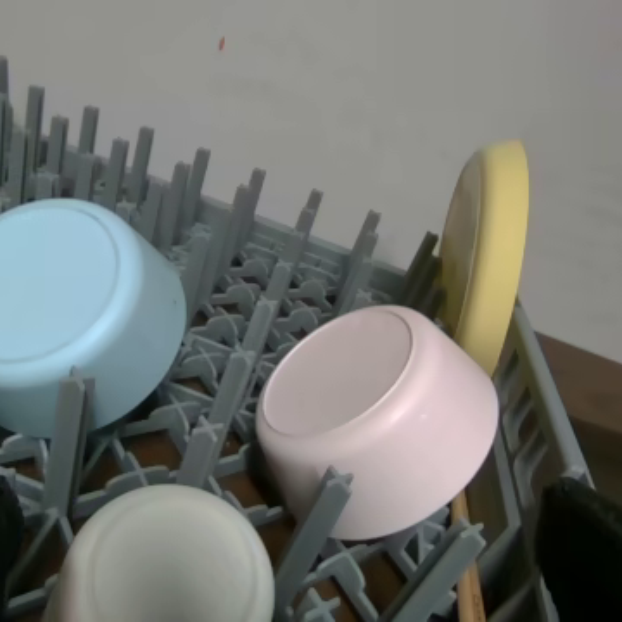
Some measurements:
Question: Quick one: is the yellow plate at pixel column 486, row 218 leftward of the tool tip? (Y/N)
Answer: N

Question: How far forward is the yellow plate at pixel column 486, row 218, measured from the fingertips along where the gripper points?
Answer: Approximately 22.9 centimeters

